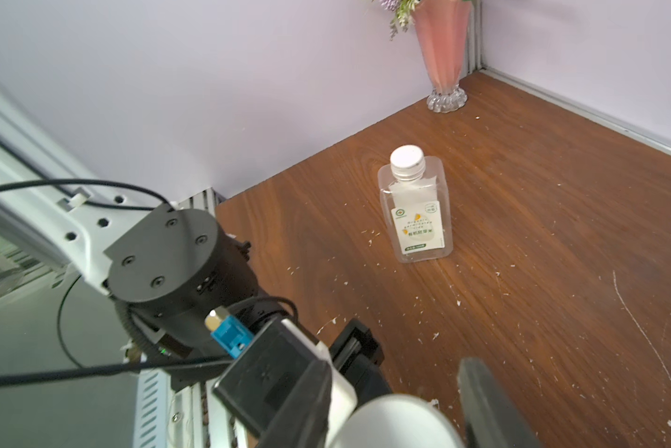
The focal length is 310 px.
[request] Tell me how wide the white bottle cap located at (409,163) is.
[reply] Close to 3.9cm.
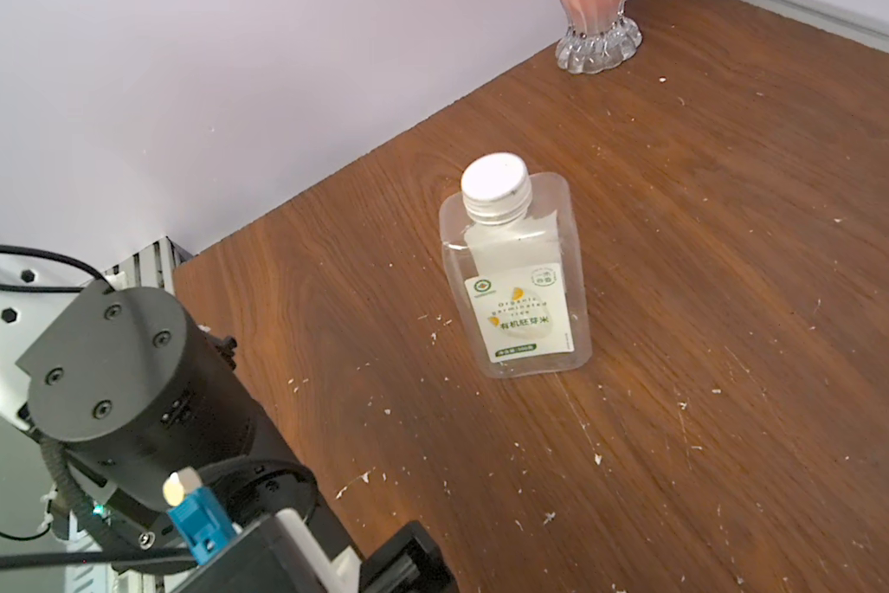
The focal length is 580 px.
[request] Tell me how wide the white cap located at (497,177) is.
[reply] Close to 3.8cm.
